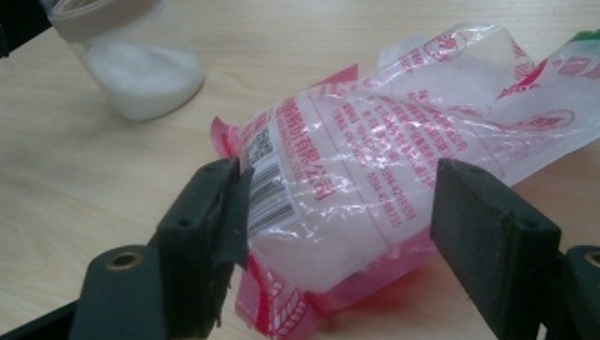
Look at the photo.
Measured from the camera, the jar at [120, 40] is 0.269 m away.
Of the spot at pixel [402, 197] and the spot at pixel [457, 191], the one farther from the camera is the spot at pixel [402, 197].
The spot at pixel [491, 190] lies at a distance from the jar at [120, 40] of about 0.267 m.
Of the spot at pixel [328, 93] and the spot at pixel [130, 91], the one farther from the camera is the spot at pixel [130, 91].
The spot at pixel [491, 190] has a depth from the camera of 0.078 m.
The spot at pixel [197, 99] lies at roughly 0.319 m from the camera.
